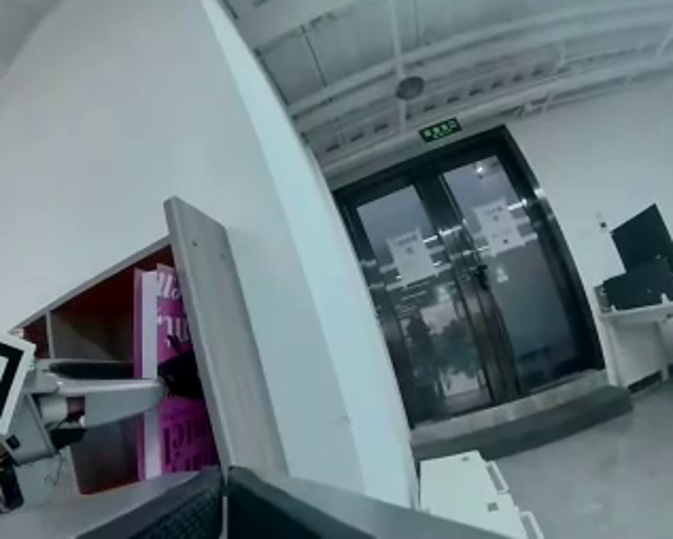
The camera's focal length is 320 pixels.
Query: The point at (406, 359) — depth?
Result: 2.941 metres.
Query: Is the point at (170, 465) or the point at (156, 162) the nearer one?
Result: The point at (170, 465).
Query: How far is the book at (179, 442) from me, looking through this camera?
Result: 0.268 metres.
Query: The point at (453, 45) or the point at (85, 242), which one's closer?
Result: The point at (85, 242).
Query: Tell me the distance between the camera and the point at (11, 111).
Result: 0.725 metres.
